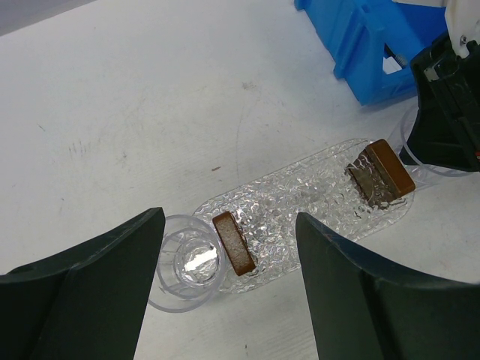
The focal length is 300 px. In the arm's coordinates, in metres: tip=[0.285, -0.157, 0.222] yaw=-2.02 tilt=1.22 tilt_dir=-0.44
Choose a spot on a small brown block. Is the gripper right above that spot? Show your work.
Small brown block: pixel (232, 239)
Going straight down, the gripper lands at: (239, 247)
Error right in the picture ≈ -0.007 m
Error up in the picture ≈ 0.007 m
Picture right, in the arm's axes = (cos(yaw), sin(yaw)) = (cos(-2.02), sin(-2.02)) = (-0.434, -0.901)
Picture up, in the arm's axes = (-sin(yaw), cos(yaw)) = (0.901, -0.434)
Move = error right × picture right + error up × picture up = -0.007 × (-0.434, -0.901) + 0.007 × (0.901, -0.434) = (0.009, 0.003) m
New position = tip + move = (0.285, -0.157) + (0.009, 0.003) = (0.294, -0.154) m
Length of the move = √(0.009² + 0.003²) = 0.009 m
Lined up (within 0.02 m)? 0.009 < 0.02, so yes
